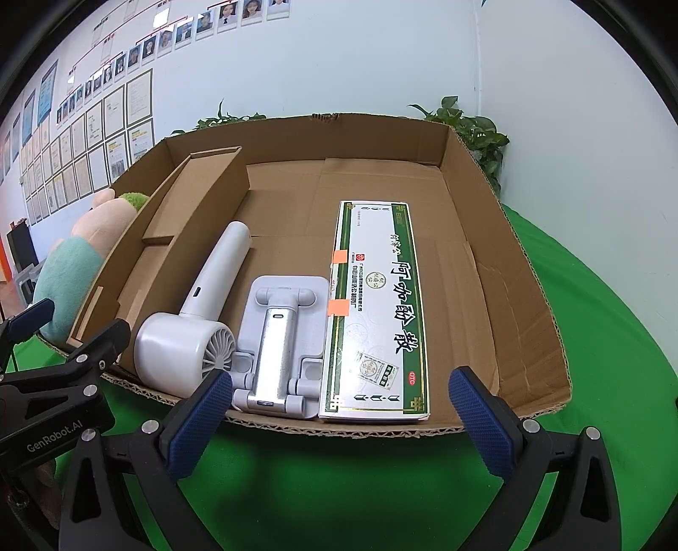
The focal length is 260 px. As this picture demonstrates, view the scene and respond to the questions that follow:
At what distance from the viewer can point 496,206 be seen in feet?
0.677

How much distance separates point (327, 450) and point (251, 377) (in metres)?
0.076

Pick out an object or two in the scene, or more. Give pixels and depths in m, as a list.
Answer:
- long open cardboard insert box (178, 237): 0.204 m
- shallow cardboard tray (500, 254): 0.203 m
- grey folding phone stand (279, 334): 0.186 m
- white-and-green medicine box (376, 305): 0.181 m
- green cloth (339, 487): 0.145 m
- white handheld fan (190, 321): 0.165 m

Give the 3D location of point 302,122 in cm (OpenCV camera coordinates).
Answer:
(-5.3, -25.9, 32.6)

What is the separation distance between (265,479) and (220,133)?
468 mm

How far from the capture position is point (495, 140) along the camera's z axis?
678 mm

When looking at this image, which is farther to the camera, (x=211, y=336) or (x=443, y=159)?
(x=443, y=159)

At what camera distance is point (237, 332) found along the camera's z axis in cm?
21.9

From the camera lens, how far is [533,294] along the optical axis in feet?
0.509

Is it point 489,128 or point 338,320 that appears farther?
point 489,128

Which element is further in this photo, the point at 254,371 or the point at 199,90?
the point at 199,90

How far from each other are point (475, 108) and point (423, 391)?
3.986 feet

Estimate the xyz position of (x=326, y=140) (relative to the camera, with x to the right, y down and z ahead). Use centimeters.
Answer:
(-1.8, -23.8, 34.9)

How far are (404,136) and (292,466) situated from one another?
1.380 feet

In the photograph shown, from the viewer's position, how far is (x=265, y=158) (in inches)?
14.83

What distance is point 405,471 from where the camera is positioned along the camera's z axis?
15.2cm

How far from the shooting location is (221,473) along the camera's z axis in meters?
0.146

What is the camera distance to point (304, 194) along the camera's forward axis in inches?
12.77
